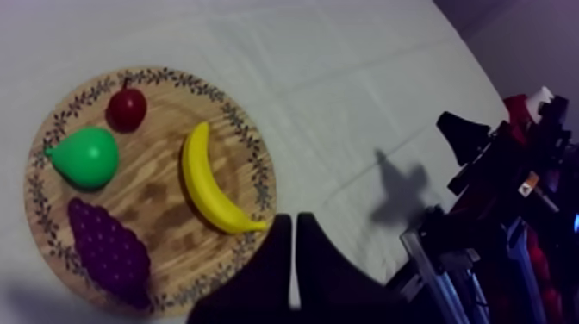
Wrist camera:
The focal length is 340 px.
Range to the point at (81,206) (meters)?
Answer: I'd estimate 0.311 m.
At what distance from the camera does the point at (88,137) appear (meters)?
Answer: Roughly 0.319 m from the viewpoint.
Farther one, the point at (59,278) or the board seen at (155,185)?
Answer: The board seen at (155,185), it's more distant.
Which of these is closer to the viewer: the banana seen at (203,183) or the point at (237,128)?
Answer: The banana seen at (203,183) is closer to the camera.
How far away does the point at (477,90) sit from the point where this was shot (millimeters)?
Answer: I'd estimate 871 mm.
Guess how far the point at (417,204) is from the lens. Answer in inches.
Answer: It's roughly 22.5 in from the lens.
